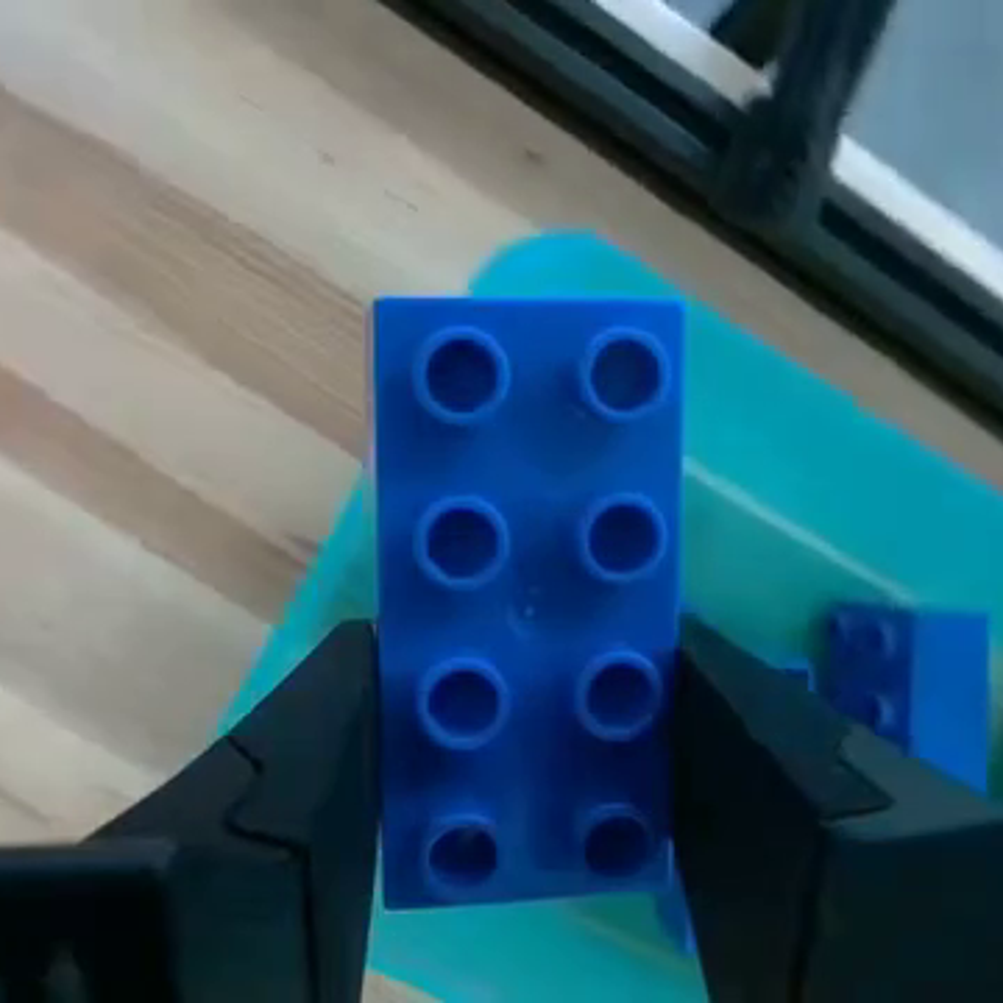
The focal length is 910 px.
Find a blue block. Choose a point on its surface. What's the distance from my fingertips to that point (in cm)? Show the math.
Where the fingertips would meet: pixel (511, 659), depth: about 10.9 cm
Blue block: pixel (522, 385), depth: about 8.9 cm
Forward = object depth - fingertip depth = 8.9 - 10.9 = -2.0 cm
Right of the fingertips: about -0.1 cm
Down from the fingertips: about -3.0 cm
Distance = sqrt(forward^2 + right^2 + down^2) = sqrt((-2.0)^2 + (-0.1)^2 + (-3.0)^2) = 3.6 cm
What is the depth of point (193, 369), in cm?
21.8
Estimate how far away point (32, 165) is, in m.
0.214
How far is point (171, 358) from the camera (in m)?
0.217
